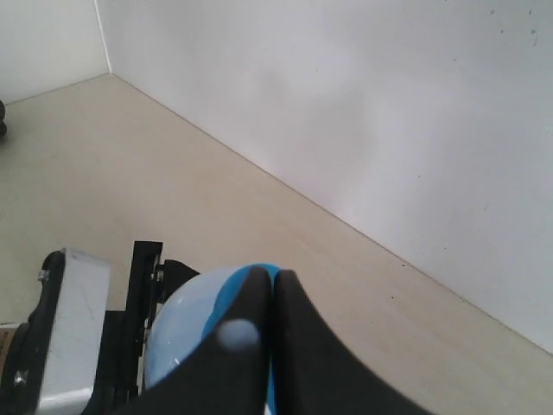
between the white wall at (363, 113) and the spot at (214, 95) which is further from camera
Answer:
the spot at (214, 95)
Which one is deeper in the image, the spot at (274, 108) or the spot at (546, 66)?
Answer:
the spot at (274, 108)
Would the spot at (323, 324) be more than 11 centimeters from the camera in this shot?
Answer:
no
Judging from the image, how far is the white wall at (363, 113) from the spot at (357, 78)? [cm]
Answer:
3.7 centimeters
